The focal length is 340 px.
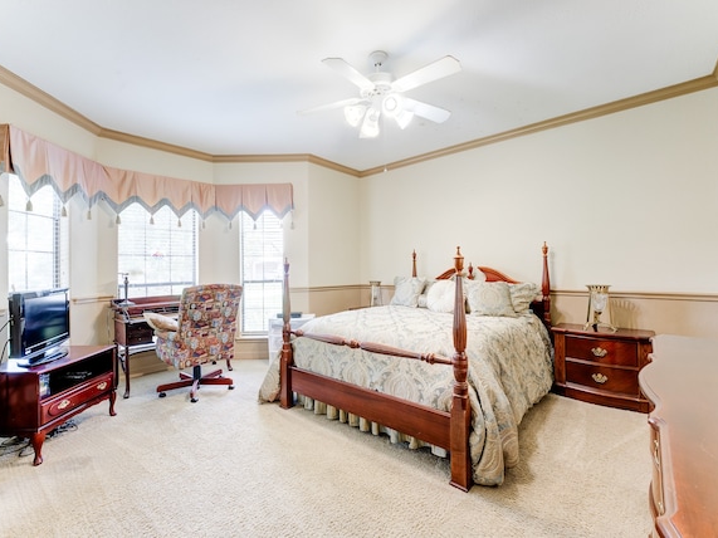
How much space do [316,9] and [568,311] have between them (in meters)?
3.53

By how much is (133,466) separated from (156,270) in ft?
8.49

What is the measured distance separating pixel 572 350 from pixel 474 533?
2237mm

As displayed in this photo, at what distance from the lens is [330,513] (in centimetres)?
175

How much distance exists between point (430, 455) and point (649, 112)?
3540 millimetres

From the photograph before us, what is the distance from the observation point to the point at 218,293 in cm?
325

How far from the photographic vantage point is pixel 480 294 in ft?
11.6

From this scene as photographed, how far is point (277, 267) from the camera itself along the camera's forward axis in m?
4.78

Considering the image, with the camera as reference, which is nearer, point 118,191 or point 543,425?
point 543,425

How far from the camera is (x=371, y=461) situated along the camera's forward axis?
221cm

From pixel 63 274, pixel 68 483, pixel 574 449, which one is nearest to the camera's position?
pixel 68 483

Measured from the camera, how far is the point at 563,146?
12.1 feet

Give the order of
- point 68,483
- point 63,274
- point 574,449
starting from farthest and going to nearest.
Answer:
point 63,274 > point 574,449 > point 68,483

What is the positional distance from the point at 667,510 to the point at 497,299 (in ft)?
9.75

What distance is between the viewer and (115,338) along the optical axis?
11.9 ft

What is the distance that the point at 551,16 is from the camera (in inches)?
85.9

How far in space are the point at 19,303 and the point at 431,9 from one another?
321cm

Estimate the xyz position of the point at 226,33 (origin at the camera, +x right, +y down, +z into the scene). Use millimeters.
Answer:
(-874, -1551, 2224)

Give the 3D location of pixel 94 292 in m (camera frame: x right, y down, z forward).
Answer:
(-2.84, 0.25, 3.56)

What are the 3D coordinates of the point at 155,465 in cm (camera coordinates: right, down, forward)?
(-131, 126, 214)

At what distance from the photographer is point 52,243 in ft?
10.5

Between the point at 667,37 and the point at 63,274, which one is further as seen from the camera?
the point at 63,274

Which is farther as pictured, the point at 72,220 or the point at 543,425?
the point at 72,220
